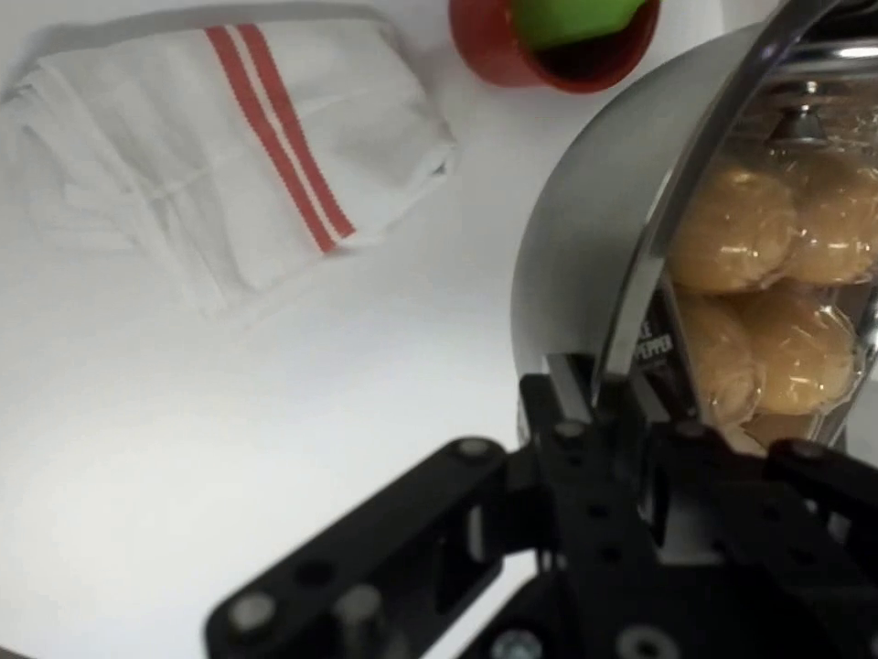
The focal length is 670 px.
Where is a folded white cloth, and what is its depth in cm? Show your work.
Location: (187, 165)
Edges: (14, 189), (448, 125)
Size in pixels = sqrt((448 - 14)**2 + (189 - 125)**2) = 439 px
True size ~ 20.7 cm
Depth = focal length * true size / size in pixels = 670 * 20.7 / 439 = 31.6 cm
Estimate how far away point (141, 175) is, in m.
0.318
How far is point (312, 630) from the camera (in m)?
0.081
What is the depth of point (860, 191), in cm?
20.0
